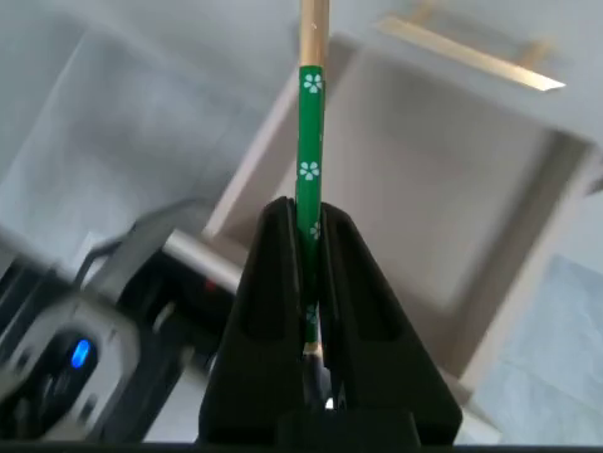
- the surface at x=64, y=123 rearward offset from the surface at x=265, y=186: 60cm
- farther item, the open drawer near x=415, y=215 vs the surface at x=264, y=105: The surface at x=264, y=105
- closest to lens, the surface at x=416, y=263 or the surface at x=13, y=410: The surface at x=13, y=410
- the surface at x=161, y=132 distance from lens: 110cm
